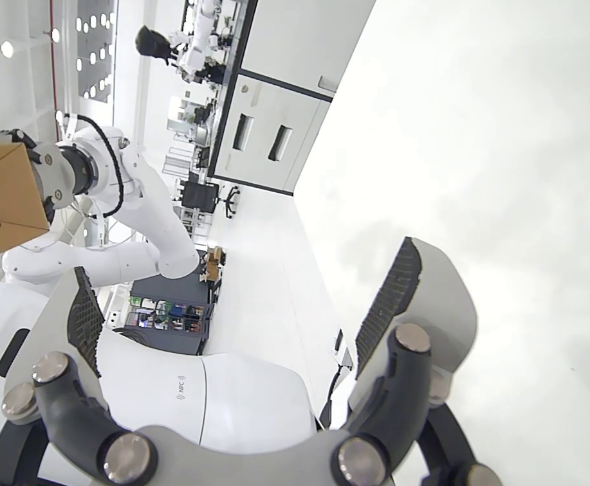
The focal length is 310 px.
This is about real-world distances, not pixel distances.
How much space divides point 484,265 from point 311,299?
1806 mm

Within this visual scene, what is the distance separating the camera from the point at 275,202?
10.613ft

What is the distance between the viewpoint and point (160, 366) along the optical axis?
0.452 meters

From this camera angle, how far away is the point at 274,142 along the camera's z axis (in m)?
1.024

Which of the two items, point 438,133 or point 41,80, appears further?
point 41,80

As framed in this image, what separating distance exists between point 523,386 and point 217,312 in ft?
15.458

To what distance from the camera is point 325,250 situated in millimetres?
619

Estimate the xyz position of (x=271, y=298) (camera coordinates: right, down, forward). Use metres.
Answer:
(-0.250, 0.511, 2.771)

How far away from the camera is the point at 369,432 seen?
64 millimetres

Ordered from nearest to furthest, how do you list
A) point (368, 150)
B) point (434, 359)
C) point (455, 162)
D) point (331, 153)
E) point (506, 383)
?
point (434, 359) → point (506, 383) → point (455, 162) → point (368, 150) → point (331, 153)

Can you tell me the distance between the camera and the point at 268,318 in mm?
2691

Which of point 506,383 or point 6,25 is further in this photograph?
point 6,25

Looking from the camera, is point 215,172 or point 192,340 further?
point 192,340

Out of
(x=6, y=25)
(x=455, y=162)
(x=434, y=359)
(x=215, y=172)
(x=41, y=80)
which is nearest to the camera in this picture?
(x=434, y=359)

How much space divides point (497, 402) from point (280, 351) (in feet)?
7.179

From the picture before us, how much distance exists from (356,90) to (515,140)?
37.9 cm

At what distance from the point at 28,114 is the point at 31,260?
6.862 meters

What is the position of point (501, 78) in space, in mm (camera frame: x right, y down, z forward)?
(215, -172, 342)

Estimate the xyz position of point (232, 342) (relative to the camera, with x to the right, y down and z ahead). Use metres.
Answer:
(-0.783, 1.206, 3.583)

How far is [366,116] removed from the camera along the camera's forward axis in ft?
1.882

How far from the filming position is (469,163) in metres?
0.362

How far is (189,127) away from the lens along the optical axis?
6037 mm

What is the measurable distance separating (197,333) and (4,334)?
4821 millimetres
